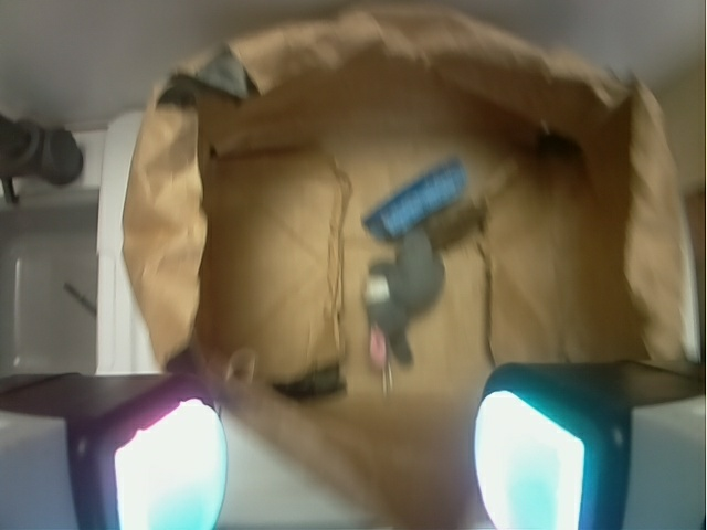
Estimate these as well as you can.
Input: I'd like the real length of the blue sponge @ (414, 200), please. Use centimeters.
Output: around 7.4 cm
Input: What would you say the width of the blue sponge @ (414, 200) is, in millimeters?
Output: around 26 mm
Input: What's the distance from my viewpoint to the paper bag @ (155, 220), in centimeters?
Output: around 15.5 cm
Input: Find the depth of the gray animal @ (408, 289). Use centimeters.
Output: around 22.0 cm
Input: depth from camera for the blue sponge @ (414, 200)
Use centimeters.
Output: around 23.3 cm
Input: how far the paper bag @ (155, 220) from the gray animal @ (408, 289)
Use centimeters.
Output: around 14.2 cm
